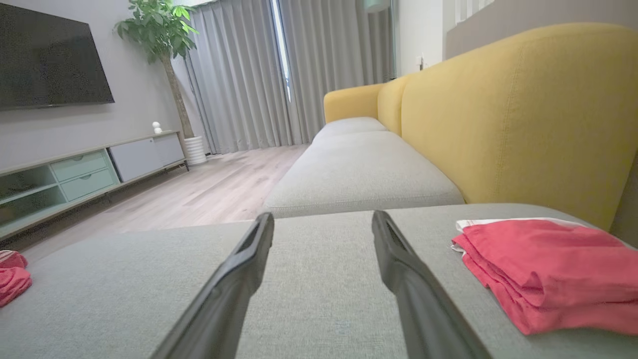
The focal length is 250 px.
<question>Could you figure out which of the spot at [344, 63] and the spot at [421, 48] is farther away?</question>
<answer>the spot at [344, 63]</answer>
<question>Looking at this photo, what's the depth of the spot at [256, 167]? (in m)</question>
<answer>about 2.69 m</answer>
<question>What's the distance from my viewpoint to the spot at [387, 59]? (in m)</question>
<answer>about 3.30 m</answer>
